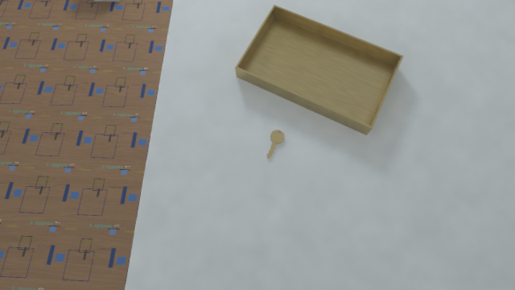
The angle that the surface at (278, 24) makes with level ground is 0 deg.
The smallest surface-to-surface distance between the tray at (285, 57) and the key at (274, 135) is 0.05 m.
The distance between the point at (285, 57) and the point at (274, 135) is 0.13 m.
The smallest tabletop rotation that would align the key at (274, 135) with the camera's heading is 36 deg.
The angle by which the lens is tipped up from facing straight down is 19 deg.
